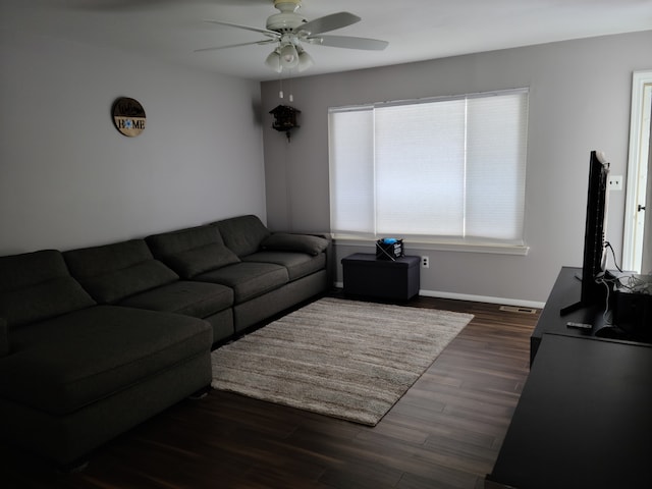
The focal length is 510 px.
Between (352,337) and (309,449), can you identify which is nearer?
(309,449)

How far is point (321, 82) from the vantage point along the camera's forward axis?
5.57 m

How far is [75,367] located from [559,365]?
2.10 metres

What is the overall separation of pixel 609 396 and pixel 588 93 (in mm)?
3731

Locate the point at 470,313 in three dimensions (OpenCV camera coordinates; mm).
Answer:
(1344, 641, 4715)

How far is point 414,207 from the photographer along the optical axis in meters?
5.28

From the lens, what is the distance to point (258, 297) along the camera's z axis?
14.5 ft

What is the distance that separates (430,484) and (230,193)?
4039mm

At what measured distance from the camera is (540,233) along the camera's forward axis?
4.68 m

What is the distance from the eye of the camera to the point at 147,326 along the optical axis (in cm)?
296

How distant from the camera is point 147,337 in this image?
9.18ft

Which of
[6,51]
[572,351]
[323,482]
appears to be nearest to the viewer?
[572,351]

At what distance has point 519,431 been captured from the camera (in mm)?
1202

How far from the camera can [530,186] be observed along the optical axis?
4.66 metres

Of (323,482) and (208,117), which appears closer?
(323,482)

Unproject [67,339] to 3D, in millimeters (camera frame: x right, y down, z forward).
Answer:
(-1397, 515, 2736)

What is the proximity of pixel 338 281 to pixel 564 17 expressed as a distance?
340 cm

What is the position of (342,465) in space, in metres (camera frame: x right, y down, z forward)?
(0.08, 1.05, 2.41)

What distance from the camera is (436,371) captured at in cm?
344

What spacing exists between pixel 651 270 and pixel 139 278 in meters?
3.74

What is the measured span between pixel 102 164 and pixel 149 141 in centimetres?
56

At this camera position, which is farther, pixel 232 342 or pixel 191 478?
pixel 232 342

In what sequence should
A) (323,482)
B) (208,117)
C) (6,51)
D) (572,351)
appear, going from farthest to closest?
(208,117) > (6,51) > (323,482) > (572,351)
